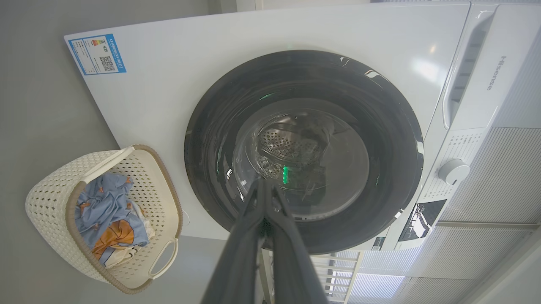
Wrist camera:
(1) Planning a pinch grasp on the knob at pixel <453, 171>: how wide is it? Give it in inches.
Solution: 2.0 inches.
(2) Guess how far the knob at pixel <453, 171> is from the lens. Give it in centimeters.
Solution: 39.2 centimeters.
